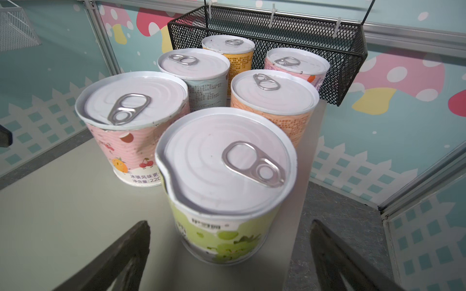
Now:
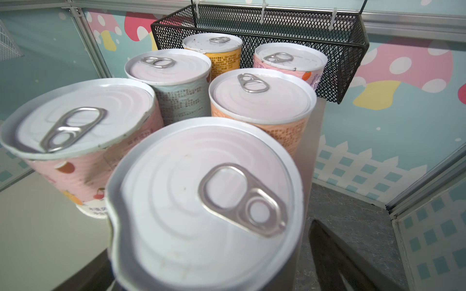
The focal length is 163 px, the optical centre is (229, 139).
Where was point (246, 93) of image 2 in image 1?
[261, 90]
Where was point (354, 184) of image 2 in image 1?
[349, 184]
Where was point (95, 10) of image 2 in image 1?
[109, 4]
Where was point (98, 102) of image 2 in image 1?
[142, 90]
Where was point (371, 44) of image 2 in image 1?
[371, 53]
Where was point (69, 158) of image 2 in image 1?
[131, 130]
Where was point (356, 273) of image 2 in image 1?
on the gripper
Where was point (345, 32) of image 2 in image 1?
[347, 41]
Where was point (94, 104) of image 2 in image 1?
[140, 92]
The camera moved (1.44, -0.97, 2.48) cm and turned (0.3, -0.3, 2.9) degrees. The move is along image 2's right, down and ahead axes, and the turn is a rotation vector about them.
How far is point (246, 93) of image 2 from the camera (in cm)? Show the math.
Same point in image 1: (261, 90)
Lens distortion: small
With the camera's turn undone = (261, 90) rotated by (-0.3, 0.3, -2.9) degrees = (259, 89)
Disparity in x = 259 - 246 = 13 px
Pixels from centre = 259 - 229 = 30 px
Depth = (focal length · move right - pixels from centre · move ahead) / disparity = (163 · 1.44 - 30 · 2.48) / 13 = (234.72 - 74.4) / 13 = 160.32 / 13 = 12.3 cm
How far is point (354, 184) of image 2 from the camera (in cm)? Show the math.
Same point in image 1: (349, 184)
Lens distortion: small
With the camera's turn undone = (349, 184) rotated by (-0.3, 0.3, -2.9) degrees = (353, 179)
Disparity in y = 179 - 184 = -5 px, too small to triangulate
Depth by eye ≈ 53.6 cm
